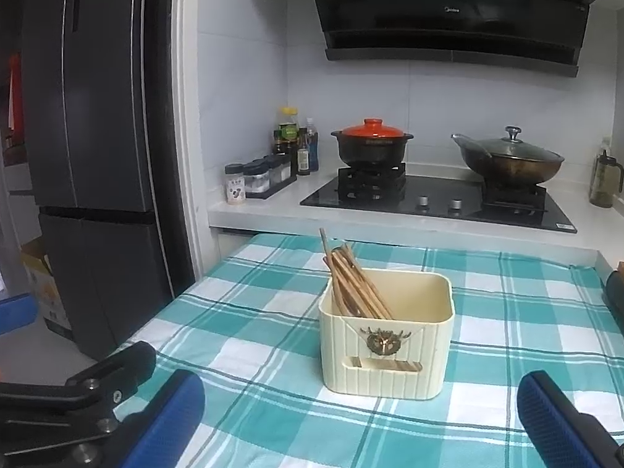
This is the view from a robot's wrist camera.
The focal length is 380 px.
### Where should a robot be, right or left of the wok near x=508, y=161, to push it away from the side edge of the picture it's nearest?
right

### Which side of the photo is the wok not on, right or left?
left

